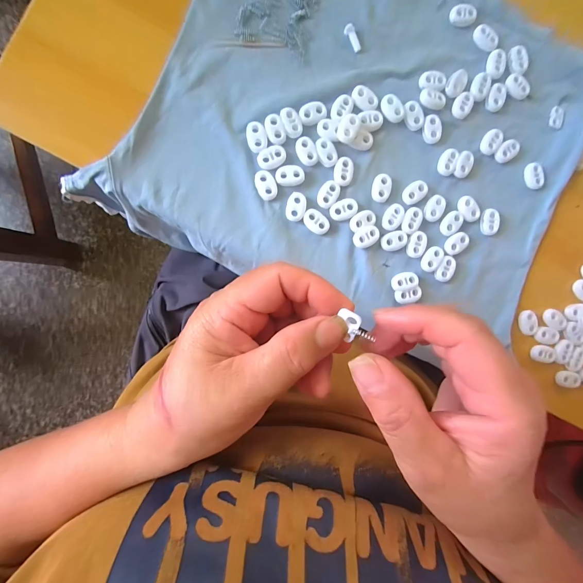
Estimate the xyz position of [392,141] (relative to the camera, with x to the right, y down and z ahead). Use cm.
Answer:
(8.3, -12.3, 25.0)

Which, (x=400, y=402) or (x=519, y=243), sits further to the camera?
(x=519, y=243)

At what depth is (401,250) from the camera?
25.4 centimetres

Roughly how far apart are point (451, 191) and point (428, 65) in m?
0.104

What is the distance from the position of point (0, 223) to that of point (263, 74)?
0.798m

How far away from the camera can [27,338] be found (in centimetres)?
72.3

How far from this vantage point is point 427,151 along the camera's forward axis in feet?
0.830

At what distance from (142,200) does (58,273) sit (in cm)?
65.7

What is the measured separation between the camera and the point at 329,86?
238 millimetres

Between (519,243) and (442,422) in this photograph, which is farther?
(519,243)

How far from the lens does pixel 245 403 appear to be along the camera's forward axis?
134mm

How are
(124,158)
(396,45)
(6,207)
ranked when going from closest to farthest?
(124,158) < (396,45) < (6,207)

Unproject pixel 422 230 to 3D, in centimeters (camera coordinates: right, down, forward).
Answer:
(11.0, -5.1, 25.4)

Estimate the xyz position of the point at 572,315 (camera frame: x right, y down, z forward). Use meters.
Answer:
(0.250, 0.022, 0.269)

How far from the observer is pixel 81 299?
73.7 centimetres

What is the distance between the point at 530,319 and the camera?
0.263m

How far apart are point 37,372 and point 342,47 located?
0.899 meters

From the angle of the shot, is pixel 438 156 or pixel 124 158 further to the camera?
pixel 438 156

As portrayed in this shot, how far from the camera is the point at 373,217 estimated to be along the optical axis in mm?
243

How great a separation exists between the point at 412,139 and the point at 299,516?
27.7cm

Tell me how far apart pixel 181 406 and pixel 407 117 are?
0.263 m

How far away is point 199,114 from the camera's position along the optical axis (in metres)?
0.227

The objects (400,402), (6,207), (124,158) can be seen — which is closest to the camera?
(400,402)
